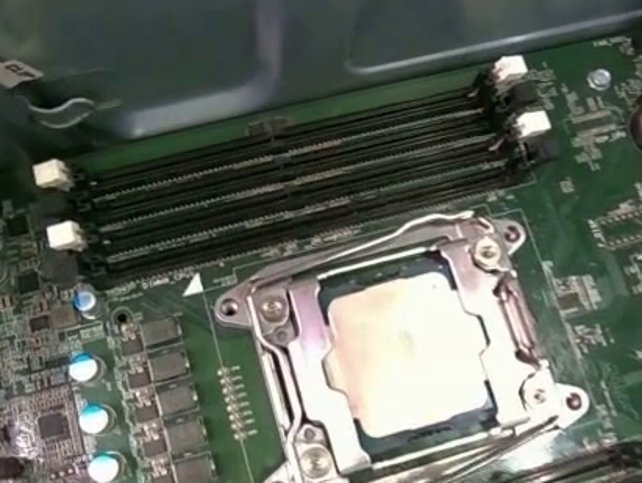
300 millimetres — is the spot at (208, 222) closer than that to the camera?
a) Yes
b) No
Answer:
a)
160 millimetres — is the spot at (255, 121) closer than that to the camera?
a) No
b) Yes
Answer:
a)
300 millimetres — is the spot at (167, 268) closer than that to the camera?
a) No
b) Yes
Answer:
b)
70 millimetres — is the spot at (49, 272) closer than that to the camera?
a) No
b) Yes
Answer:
a)
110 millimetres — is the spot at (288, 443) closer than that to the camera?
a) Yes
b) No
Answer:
b)
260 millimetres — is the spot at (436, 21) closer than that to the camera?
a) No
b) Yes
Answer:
b)
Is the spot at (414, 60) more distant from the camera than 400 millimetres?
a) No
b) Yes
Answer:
a)
